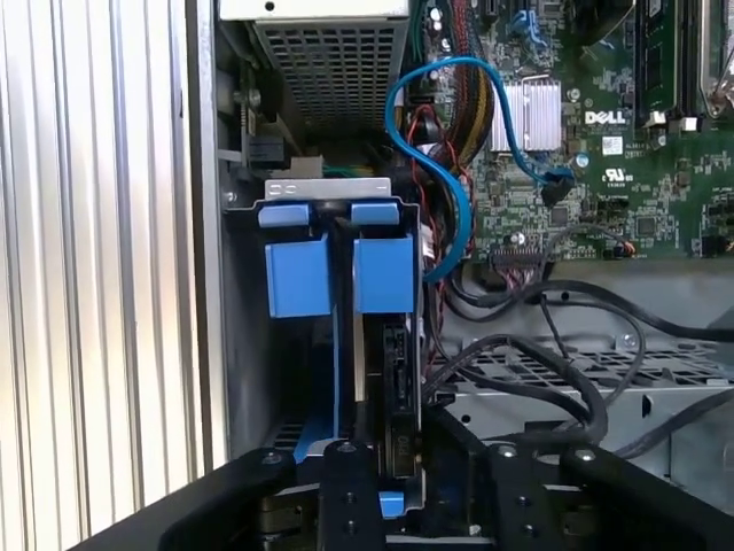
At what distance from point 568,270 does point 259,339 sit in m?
0.211

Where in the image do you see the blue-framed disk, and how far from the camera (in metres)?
(392, 380), 0.164 metres

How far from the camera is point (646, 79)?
11.04 inches

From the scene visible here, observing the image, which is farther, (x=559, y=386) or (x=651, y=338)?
(x=651, y=338)

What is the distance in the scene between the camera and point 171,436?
1.019 ft

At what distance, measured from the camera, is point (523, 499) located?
3.41 inches

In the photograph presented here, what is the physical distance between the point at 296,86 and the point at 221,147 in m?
0.065

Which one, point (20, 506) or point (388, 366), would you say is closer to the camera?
point (388, 366)

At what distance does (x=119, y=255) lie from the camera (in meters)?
0.305

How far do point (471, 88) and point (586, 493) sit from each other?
18.9 cm

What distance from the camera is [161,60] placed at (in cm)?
30.4

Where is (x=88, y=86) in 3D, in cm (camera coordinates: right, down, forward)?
(-18.6, -13.1, 30.1)

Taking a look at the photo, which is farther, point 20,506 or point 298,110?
point 20,506

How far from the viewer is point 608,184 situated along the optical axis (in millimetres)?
293

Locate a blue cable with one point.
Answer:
(459, 201)

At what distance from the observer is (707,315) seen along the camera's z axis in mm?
309

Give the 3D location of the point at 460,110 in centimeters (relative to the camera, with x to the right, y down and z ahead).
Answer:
(4.8, -8.7, 23.2)

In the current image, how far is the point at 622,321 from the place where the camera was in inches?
12.04

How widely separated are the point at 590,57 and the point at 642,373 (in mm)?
198
